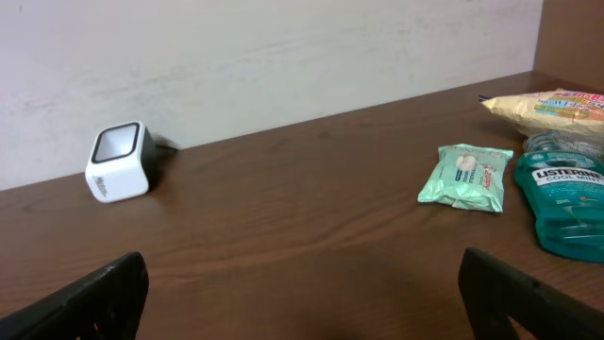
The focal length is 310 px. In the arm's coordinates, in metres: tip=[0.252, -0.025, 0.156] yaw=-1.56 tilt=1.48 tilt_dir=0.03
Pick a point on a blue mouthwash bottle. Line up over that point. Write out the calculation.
Blue mouthwash bottle: at (566, 202)
Spot straight below the gripper: below the picture
Offset right in the picture ≈ 0.211 m
Offset up in the picture ≈ 0.153 m
Picture right, in the arm's axes = (cos(yaw), sin(yaw)) = (cos(-1.56), sin(-1.56)) = (0.011, -1.000)
Picture up, in the arm's axes = (-sin(yaw), cos(yaw)) = (1.000, 0.011)
Move = offset right * picture right + offset up * picture up = 0.211 * (0.011, -1.000) + 0.153 * (1.000, 0.011) = (0.155, -0.209) m
Goal = tip + move = (0.252, -0.025) + (0.155, -0.209) = (0.407, -0.234) m
Length of the move = sqrt(0.155^2 + (-0.209)^2) = 0.260 m
Lined up to begin with (within 0.02 m)? 0.260 >= 0.02, so no
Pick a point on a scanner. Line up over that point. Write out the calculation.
Scanner: at (119, 163)
Spot straight below the gripper: below the picture
Offset right in the picture ≈ -0.291 m
Offset up in the picture ≈ 0.326 m
Picture right, in the arm's axes = (cos(yaw), sin(yaw)) = (cos(-1.56), sin(-1.56)) = (0.011, -1.000)
Picture up, in the arm's axes = (-sin(yaw), cos(yaw)) = (1.000, 0.011)
Move = offset right * picture right + offset up * picture up = -0.291 * (0.011, -1.000) + 0.326 * (1.000, 0.011) = (0.323, 0.295) m
Goal = tip + move = (0.252, -0.025) + (0.323, 0.295) = (0.575, 0.270) m
Length of the move = sqrt(0.323^2 + 0.295^2) = 0.437 m
Lined up to begin with (within 0.02 m)? 0.437 >= 0.02, so no
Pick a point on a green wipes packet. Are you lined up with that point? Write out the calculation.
Green wipes packet: at (469, 177)
Spot straight below the gripper: below the picture
Offset right in the picture ≈ 0.158 m
Offset up in the picture ≈ 0.219 m
Picture right, in the arm's axes = (cos(yaw), sin(yaw)) = (cos(-1.56), sin(-1.56)) = (0.011, -1.000)
Picture up, in the arm's axes = (-sin(yaw), cos(yaw)) = (1.000, 0.011)
Move = offset right * picture right + offset up * picture up = 0.158 * (0.011, -1.000) + 0.219 * (1.000, 0.011) = (0.221, -0.156) m
Goal = tip + move = (0.252, -0.025) + (0.221, -0.156) = (0.473, -0.181) m
Length of the move = sqrt(0.221^2 + (-0.156)^2) = 0.271 m
Lined up (within 0.02 m)? 0.271 >= 0.02, so no
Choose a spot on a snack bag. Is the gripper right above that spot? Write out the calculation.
Snack bag: at (552, 102)
Spot straight below the gripper: below the picture
Offset right in the picture ≈ 0.273 m
Offset up in the picture ≈ 0.274 m
Picture right, in the arm's axes = (cos(yaw), sin(yaw)) = (cos(-1.56), sin(-1.56)) = (0.011, -1.000)
Picture up, in the arm's axes = (-sin(yaw), cos(yaw)) = (1.000, 0.011)
Move = offset right * picture right + offset up * picture up = 0.273 * (0.011, -1.000) + 0.274 * (1.000, 0.011) = (0.277, -0.270) m
Goal = tip + move = (0.252, -0.025) + (0.277, -0.270) = (0.529, -0.295) m
Length of the move = sqrt(0.277^2 + (-0.270)^2) = 0.387 m
Lined up (within 0.02 m)? 0.387 >= 0.02, so no
